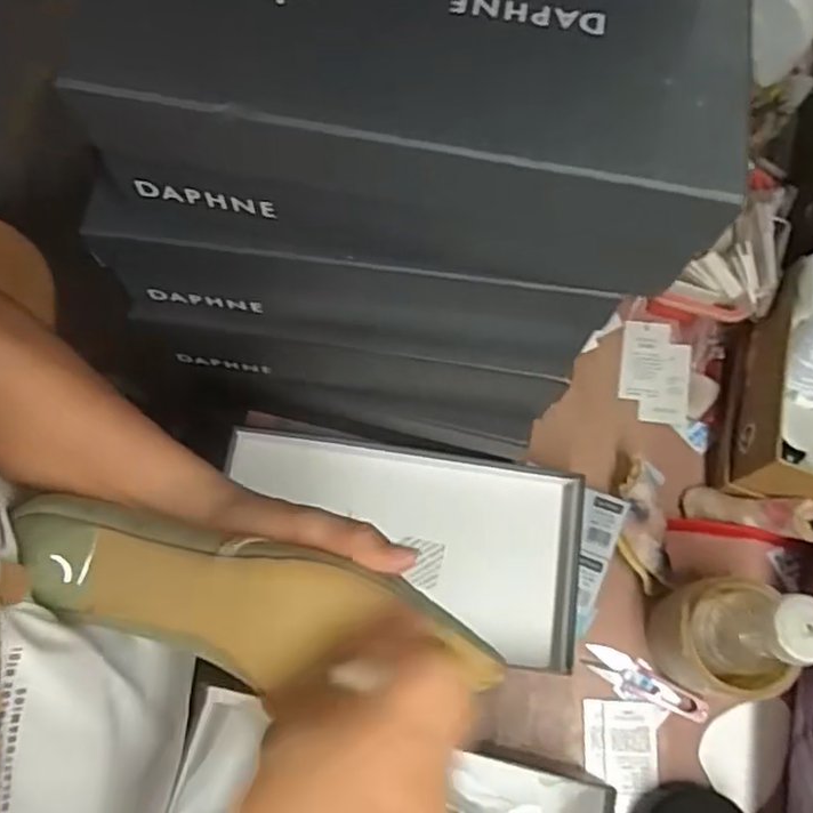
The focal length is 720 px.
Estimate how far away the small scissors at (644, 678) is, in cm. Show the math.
Edges: (583, 660), (708, 709)
Real span across the view ≈ 11.0 cm
Span in the image = sqrt((708 - 583)^2 + (709 - 660)^2) = 134 px
Depth = focal length * real span / span in the image = 720 * 11.0 / 134 = 59.1 cm
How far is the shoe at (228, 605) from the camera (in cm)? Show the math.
Edges: (19, 560), (503, 671)
Real span across the view ≈ 22.7 cm
Span in the image = sqrt((503 - 19)^2 + (671 - 560)^2) = 497 px
Depth = focal length * real span / span in the image = 720 * 22.7 / 497 = 32.9 cm
